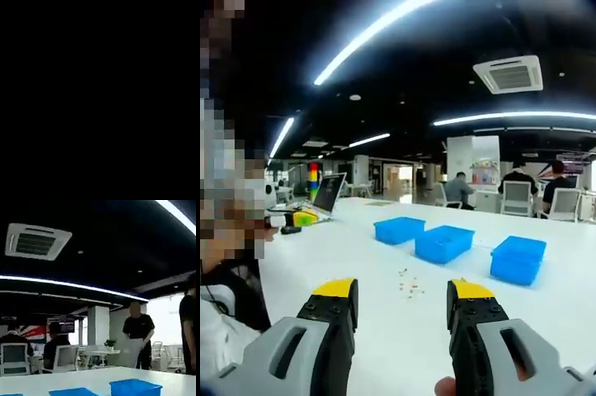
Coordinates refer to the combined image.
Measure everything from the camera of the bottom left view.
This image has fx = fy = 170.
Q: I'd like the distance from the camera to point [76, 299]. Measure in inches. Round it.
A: 221 in
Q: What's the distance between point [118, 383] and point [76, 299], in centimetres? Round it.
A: 509 cm
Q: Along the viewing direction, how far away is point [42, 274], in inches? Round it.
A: 147 in
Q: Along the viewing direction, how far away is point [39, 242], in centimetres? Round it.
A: 241 cm
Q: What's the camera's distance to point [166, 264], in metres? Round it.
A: 3.43 m
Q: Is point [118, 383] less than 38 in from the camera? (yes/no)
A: yes
